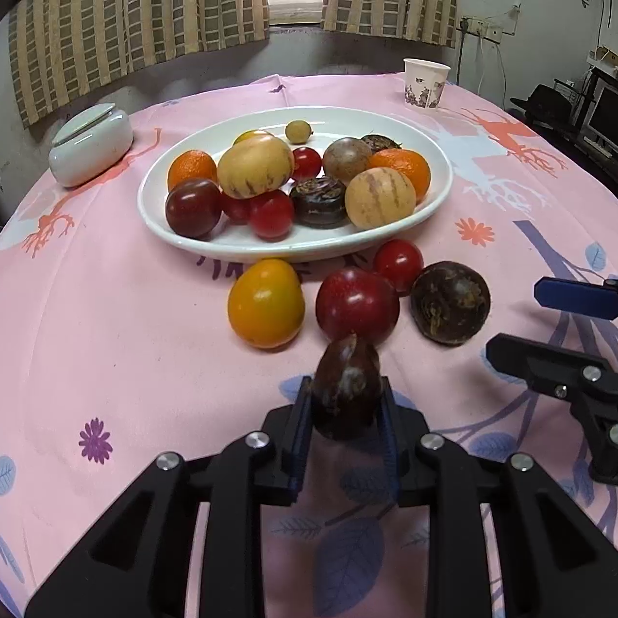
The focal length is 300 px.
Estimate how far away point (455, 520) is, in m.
0.050
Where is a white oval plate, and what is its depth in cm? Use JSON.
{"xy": [423, 141], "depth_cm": 24.2}
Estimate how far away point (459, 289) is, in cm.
13.0
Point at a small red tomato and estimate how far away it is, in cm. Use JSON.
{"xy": [398, 264], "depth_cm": 15.7}
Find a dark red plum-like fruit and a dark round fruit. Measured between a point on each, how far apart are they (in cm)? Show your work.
Dark red plum-like fruit: at (357, 305), depth ≈ 12.9 cm
Dark round fruit: at (450, 302), depth ≈ 13.2 cm
Offset in the image plane ≈ 4.4 cm
Depth offset = 13.2 − 12.9 = 0.3 cm
Total distance = √(offset in the image plane² + depth offset²) = √(4.4² + 0.3²) = 4.4 cm
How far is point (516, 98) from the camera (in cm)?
95.5
